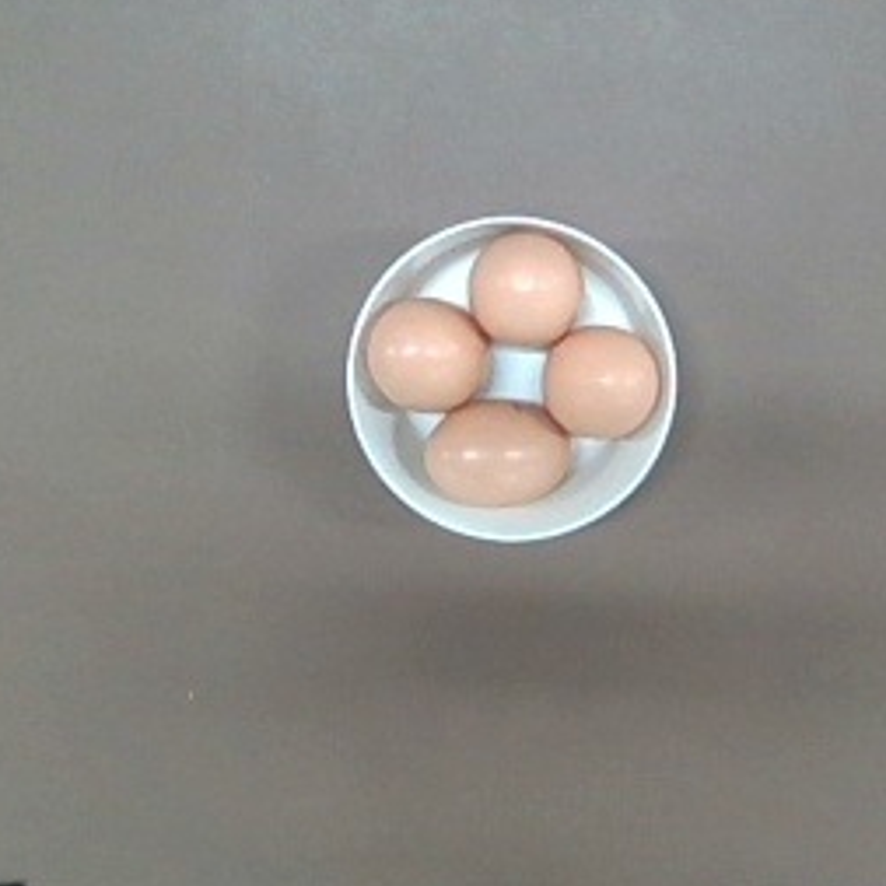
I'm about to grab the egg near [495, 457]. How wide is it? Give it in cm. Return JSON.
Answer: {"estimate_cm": 5.3}
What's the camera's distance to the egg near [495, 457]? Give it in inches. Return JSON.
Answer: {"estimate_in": 19.5}
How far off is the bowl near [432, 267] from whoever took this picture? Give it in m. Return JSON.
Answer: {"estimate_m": 0.506}
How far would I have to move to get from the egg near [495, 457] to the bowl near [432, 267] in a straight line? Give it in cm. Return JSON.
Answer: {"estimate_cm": 7.5}
